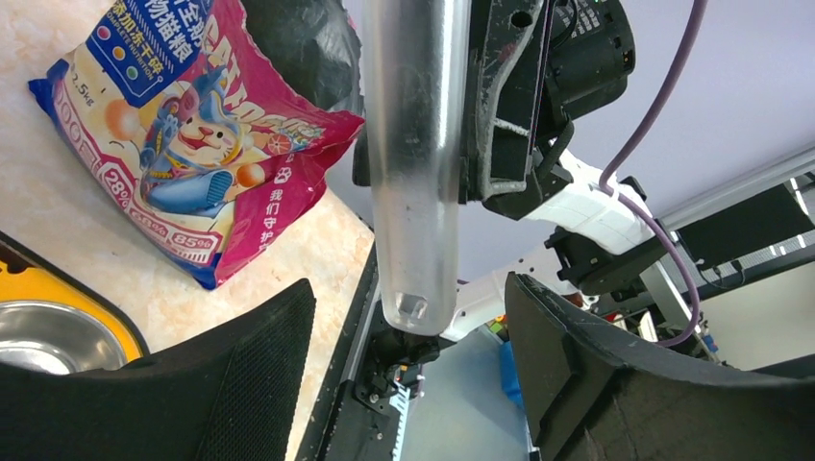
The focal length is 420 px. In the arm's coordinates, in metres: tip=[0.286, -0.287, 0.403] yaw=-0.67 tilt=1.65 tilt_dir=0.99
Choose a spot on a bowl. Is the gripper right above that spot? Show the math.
Bowl: pixel (58, 341)
Spot straight below the gripper: below the image
Offset right in the image ≈ -0.073 m
Offset up in the image ≈ 0.100 m
Image right, in the arm's axes = (cos(yaw), sin(yaw)) = (cos(-0.67), sin(-0.67)) = (0.784, -0.621)
Image up, in the arm's axes = (-sin(yaw), cos(yaw)) = (0.621, 0.784)
Move = offset right * image right + offset up * image up = -0.073 * (0.784, -0.621) + 0.100 * (0.621, 0.784) = (0.005, 0.124) m
Goal = tip + move = (0.286, -0.287) + (0.005, 0.124) = (0.291, -0.163) m
Length of the move = sqrt(0.005^2 + 0.124^2) = 0.124 m
Lined up (within 0.02 m)? 0.124 >= 0.02, so no
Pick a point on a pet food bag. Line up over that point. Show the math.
Pet food bag: pixel (208, 148)
Spot straight below the gripper: below the image
Offset right in the image ≈ -0.070 m
Offset up in the image ≈ 0.215 m
Image right, in the arm's axes = (cos(yaw), sin(yaw)) = (cos(-0.67), sin(-0.67)) = (0.784, -0.621)
Image up, in the arm's axes = (-sin(yaw), cos(yaw)) = (0.621, 0.784)
Move = offset right * image right + offset up * image up = -0.070 * (0.784, -0.621) + 0.215 * (0.621, 0.784) = (0.079, 0.212) m
Goal = tip + move = (0.286, -0.287) + (0.079, 0.212) = (0.365, -0.075) m
Length of the move = sqrt(0.079^2 + 0.212^2) = 0.226 m
Lined up before moving (within 0.02 m)? 0.226 >= 0.02, so no
